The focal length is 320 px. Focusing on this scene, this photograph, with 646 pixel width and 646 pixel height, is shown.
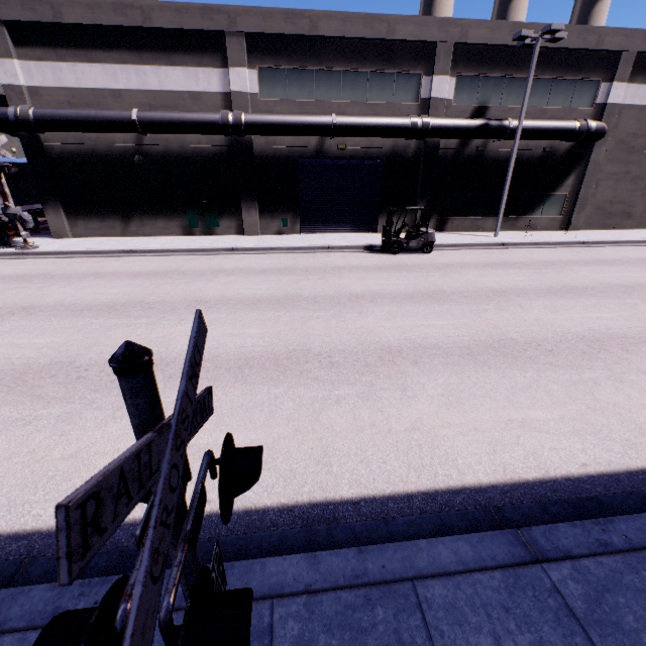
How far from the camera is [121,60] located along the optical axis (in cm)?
1622

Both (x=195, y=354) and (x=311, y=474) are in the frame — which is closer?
(x=195, y=354)

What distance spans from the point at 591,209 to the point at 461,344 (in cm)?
2267

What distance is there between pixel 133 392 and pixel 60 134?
23371mm

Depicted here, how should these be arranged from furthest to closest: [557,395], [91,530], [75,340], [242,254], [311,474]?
[242,254], [75,340], [557,395], [311,474], [91,530]

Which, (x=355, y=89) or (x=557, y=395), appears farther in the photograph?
(x=355, y=89)

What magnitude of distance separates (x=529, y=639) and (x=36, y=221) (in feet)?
92.4

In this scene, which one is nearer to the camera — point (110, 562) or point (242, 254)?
point (110, 562)

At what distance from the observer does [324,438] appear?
487 centimetres

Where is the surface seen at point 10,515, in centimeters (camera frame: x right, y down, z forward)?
(-363, 223, 375)

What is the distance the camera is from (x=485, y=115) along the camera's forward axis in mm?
19109

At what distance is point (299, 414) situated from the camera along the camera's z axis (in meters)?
5.37

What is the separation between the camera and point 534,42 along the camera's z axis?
16672mm

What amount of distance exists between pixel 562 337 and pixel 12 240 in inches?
960

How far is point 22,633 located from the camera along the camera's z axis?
257 centimetres

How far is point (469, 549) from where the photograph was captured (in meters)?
3.14

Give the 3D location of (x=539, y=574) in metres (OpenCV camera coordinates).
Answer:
(1.99, 2.31, 2.97)

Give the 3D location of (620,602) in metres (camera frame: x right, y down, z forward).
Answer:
(2.56, 2.40, 2.78)

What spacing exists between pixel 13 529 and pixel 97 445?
48.9 inches

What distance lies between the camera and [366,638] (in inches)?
101

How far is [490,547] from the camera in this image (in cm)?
316

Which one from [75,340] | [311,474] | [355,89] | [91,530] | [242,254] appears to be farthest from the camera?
[355,89]

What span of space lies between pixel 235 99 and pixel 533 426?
19.9 metres
